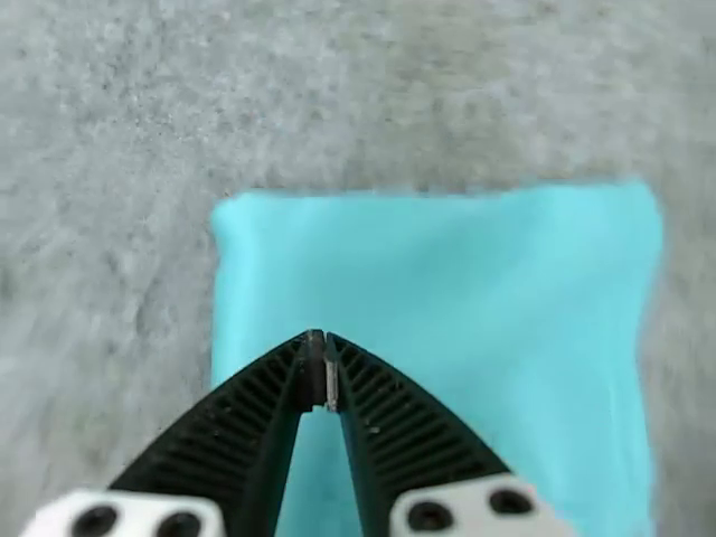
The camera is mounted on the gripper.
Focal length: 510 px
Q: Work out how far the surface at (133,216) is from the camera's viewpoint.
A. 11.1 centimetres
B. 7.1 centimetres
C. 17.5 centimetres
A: C.
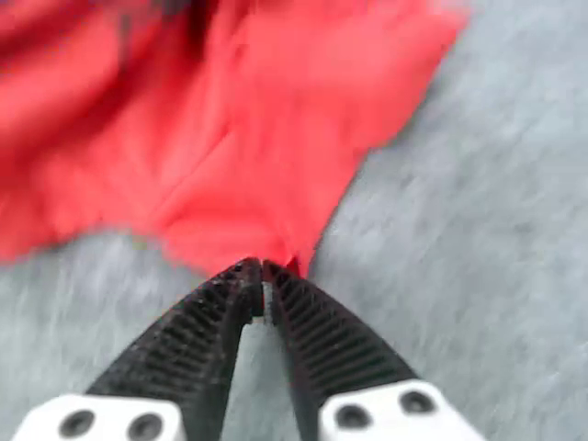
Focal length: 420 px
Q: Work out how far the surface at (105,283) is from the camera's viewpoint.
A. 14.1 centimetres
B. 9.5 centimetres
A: A.
